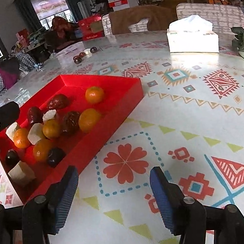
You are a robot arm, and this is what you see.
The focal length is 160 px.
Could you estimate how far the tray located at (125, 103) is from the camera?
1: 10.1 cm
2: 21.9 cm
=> 2: 21.9 cm
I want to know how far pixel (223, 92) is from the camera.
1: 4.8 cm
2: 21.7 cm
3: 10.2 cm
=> 2: 21.7 cm
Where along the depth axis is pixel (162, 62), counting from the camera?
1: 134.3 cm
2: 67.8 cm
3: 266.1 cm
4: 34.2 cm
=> 4: 34.2 cm
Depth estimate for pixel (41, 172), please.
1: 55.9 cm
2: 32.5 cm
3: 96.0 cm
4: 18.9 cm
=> 4: 18.9 cm
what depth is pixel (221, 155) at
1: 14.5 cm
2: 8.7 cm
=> 1: 14.5 cm
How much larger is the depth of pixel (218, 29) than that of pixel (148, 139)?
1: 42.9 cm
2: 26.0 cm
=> 1: 42.9 cm
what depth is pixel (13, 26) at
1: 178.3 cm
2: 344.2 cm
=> 2: 344.2 cm
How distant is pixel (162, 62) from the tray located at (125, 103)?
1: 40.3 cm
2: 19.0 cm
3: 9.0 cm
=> 2: 19.0 cm
